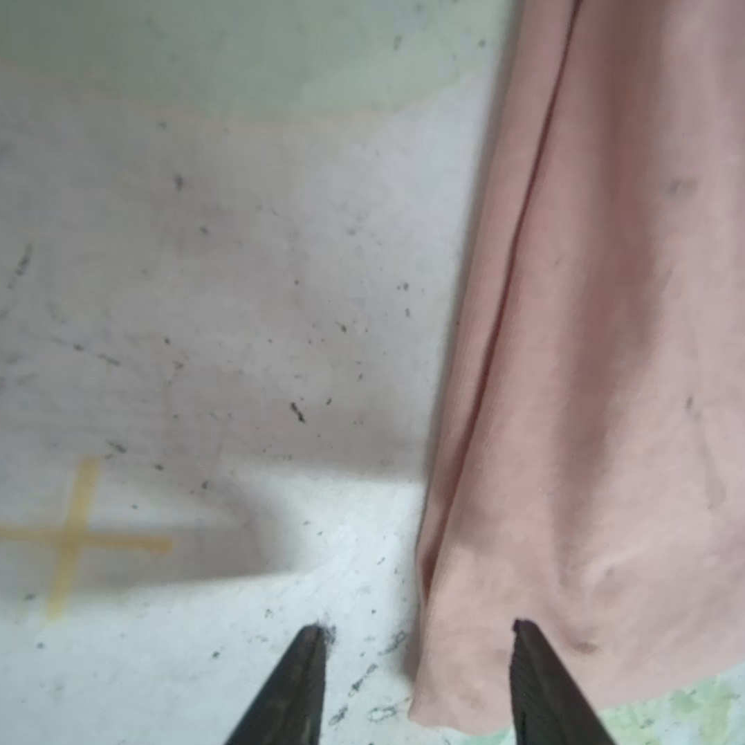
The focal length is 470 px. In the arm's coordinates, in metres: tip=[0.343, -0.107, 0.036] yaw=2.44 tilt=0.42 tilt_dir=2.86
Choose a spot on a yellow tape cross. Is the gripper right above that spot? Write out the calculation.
Yellow tape cross: at (68, 538)
Going straight down, the gripper lands at: (376, 572)
Offset right in the image ~ -0.060 m
Offset up in the image ~ 0.026 m
Image right, in the arm's axes = (cos(yaw), sin(yaw)) = (cos(2.44), sin(2.44)) = (-0.764, 0.645)
Image up, in the arm's axes = (-sin(yaw), cos(yaw)) = (-0.645, -0.764)
Move = offset right * image right + offset up * image up = -0.060 * (-0.764, 0.645) + 0.026 * (-0.645, -0.764) = (0.029, -0.059) m
Goal = tip + move = (0.343, -0.107) + (0.029, -0.059) = (0.372, -0.166) m
Distance to move = sqrt(0.029**2 + (-0.059)**2) = 0.066 m
Lined up (within 0.02 m)? 0.066 >= 0.02, so no
